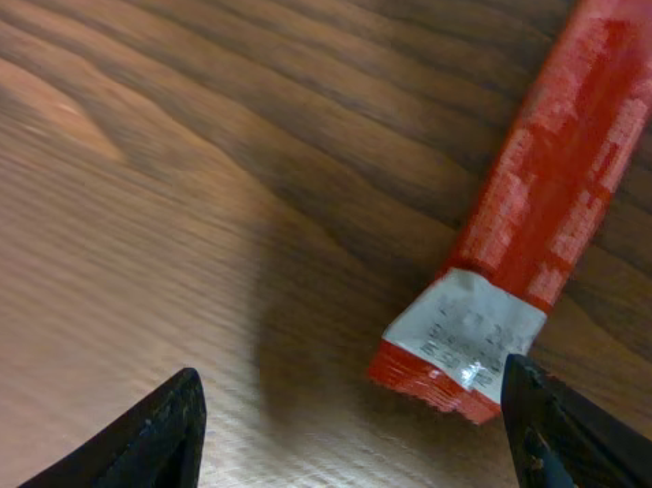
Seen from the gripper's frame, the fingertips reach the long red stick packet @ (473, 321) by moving 0.03 m to the right, 0.01 m up and 0.01 m forward.
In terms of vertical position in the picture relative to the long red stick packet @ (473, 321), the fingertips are further down.
